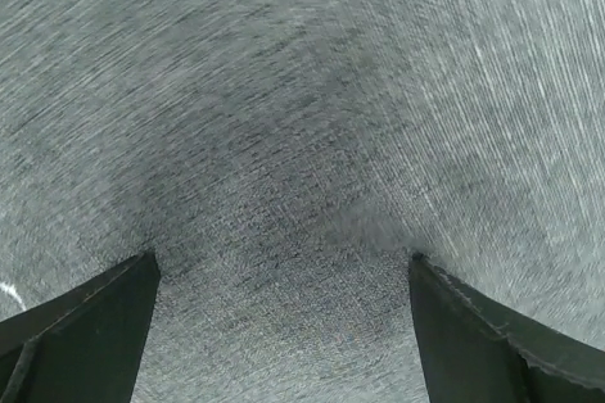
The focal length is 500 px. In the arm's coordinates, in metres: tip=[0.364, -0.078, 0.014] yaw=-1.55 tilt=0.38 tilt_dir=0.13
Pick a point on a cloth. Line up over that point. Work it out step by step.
Cloth: at (284, 82)
Spot straight below the gripper: (281, 264)
Gap right in the picture ≈ 0.001 m
Gap up in the picture ≈ 0.055 m
Picture right, in the arm's axes = (cos(yaw), sin(yaw)) = (cos(-1.55), sin(-1.55)) = (0.021, -1.000)
Picture up, in the arm's axes = (-sin(yaw), cos(yaw)) = (1.000, 0.021)
Move = gap right * picture right + gap up * picture up = 0.001 * (0.021, -1.000) + 0.055 * (1.000, 0.021) = (0.055, 0.000) m
New position = tip + move = (0.364, -0.078) + (0.055, 0.000) = (0.419, -0.078) m
Distance to move = sqrt(0.055^2 + 0.000^2) = 0.055 m
Lined up before the move (within 0.02 m)? 0.055 >= 0.02, so no
